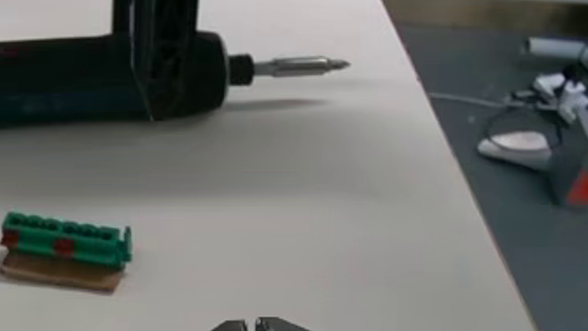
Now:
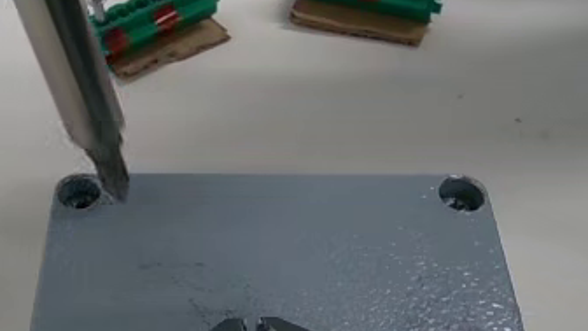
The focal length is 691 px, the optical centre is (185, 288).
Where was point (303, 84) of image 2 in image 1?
out of view
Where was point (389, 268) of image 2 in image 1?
out of view
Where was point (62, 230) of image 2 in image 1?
out of view
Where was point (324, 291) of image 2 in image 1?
out of view
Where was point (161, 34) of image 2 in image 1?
out of view
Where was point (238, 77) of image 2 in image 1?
out of view
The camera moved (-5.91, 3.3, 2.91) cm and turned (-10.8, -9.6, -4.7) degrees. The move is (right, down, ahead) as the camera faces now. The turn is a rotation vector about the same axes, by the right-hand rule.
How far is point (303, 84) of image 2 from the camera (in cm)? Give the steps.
Match in image 1: out of view, so can't triangulate
Depth ≈ 22.4 cm
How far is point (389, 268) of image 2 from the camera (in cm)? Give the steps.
Match in image 1: out of view, so can't triangulate
Depth ≈ 11.2 cm
